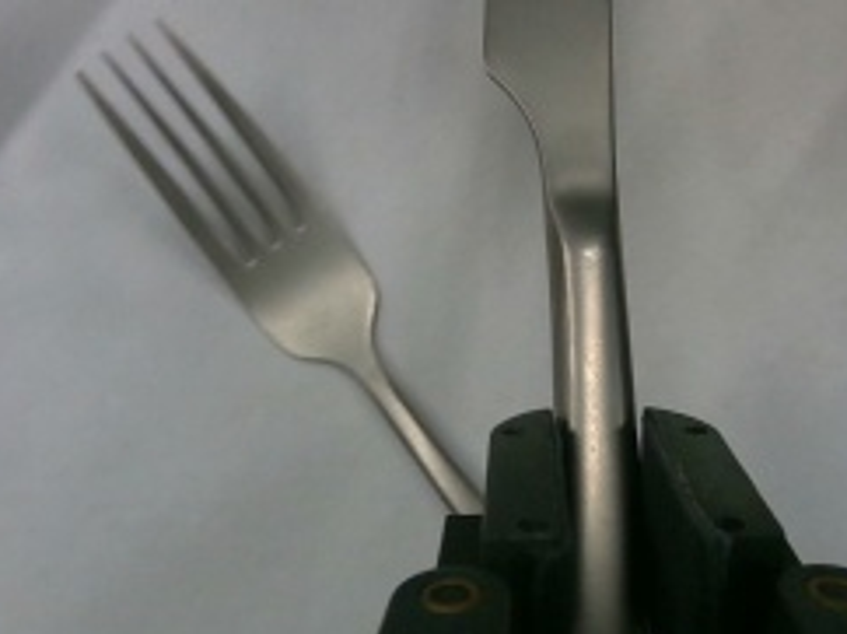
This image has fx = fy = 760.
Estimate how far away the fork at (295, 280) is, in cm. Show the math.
Physical size ≈ 2.4 cm
Opposite edges: (251, 314), (348, 240)
Size in the image = sqrt((348 - 251)^2 + (314 - 240)^2) = 122 px
Depth = focal length * physical size / size in the image = 760 * 2.4 / 122 = 15.0 cm
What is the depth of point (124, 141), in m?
0.147
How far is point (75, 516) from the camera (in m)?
0.145
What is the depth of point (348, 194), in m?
0.151
